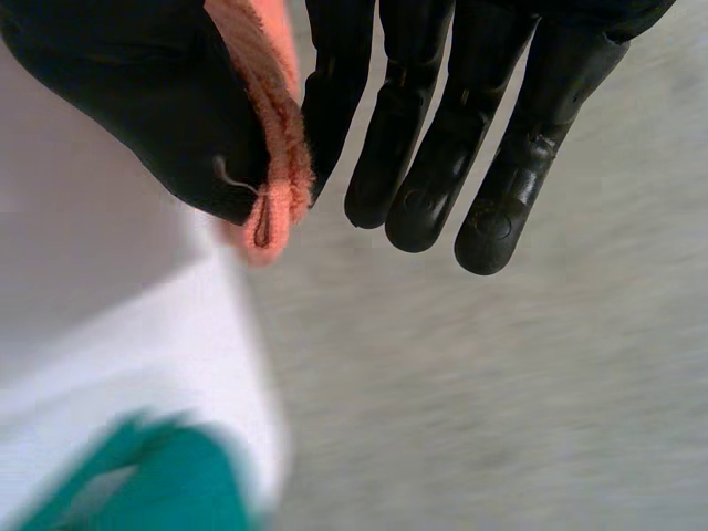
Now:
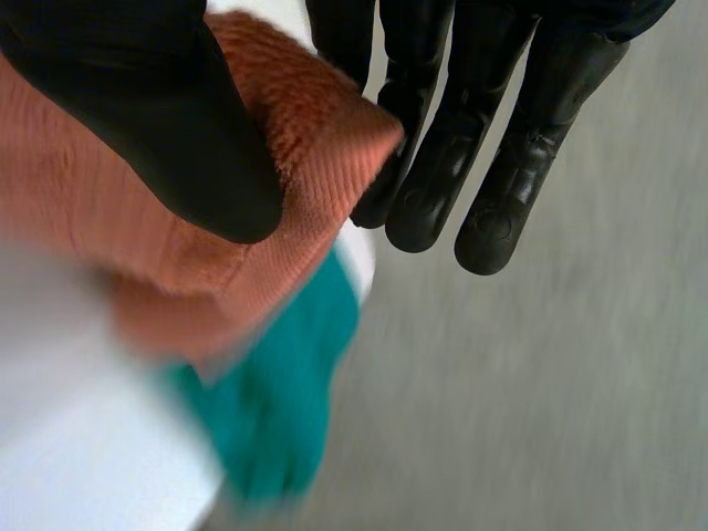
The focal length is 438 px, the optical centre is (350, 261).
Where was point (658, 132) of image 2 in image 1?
[557, 306]
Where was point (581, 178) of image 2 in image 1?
[492, 348]
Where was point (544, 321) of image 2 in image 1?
[469, 494]
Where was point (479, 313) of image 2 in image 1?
[400, 488]
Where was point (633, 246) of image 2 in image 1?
[547, 414]
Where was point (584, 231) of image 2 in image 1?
[500, 400]
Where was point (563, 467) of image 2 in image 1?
out of view
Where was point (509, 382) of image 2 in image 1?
out of view
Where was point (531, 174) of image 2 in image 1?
on the gripper
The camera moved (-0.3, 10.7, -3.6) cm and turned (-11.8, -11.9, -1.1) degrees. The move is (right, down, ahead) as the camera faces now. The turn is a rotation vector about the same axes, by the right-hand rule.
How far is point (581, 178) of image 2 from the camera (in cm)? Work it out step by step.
Same point in image 1: (492, 348)
Lens distortion: small
With the camera's turn undone = (492, 348) rotated by (11.8, 11.9, 1.1) degrees = (596, 264)
Parallax in y = 264 − 178 = 86 px
Pixels from centre = 264 − 261 = 3 px
Depth = (focal length × move down − pixels from centre × move ahead) ÷ parallax = (438 × 10.7 − 3 × (-3.6)) ÷ 86 = (4686.6 − (-10.8)) ÷ 86 = 4697.4 ÷ 86 = 54.6 cm
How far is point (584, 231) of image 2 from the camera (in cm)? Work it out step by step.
Same point in image 1: (500, 400)
Lens distortion: small
With the camera's turn undone = (500, 400) rotated by (11.8, 11.9, 1.1) degrees = (599, 318)
Parallax in y = 318 − 231 = 87 px
Pixels from centre = 318 − 261 = 57 px
Depth = (focal length × move down − pixels from centre × move ahead) ÷ parallax = (438 × 10.7 − 57 × (-3.6)) ÷ 87 = (4686.6 − (-205.2)) ÷ 87 = 4891.8 ÷ 87 = 56.2 cm
